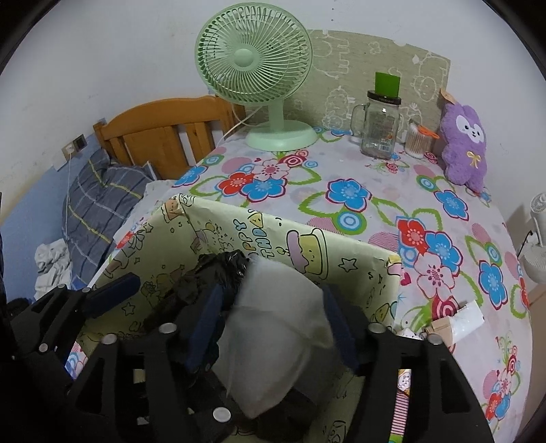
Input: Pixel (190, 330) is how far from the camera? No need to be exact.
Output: 73 mm
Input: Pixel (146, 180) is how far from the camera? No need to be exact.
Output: 772 mm
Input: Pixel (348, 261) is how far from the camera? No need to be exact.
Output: 137 mm
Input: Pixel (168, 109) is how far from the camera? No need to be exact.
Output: 590 mm
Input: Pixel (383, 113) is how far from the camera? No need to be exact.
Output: 321 mm
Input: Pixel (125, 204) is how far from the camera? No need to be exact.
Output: 677 mm
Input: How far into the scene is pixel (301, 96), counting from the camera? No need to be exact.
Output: 480 mm
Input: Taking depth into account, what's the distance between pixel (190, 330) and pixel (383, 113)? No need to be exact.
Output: 450 mm
